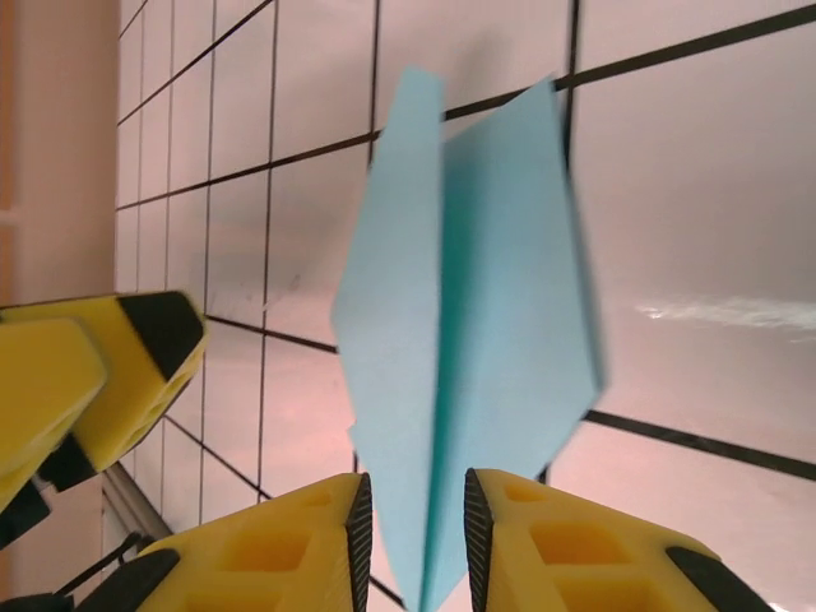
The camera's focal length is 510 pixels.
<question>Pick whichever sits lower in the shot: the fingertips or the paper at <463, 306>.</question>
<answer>In the shot, the fingertips appear lower than the paper at <463, 306>.</answer>
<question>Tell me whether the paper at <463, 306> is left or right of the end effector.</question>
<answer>Right, I think.</answer>
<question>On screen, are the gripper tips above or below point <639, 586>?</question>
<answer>In the picture, the gripper tips are above point <639, 586>.</answer>
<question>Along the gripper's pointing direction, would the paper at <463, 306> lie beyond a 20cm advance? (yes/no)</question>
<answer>no</answer>
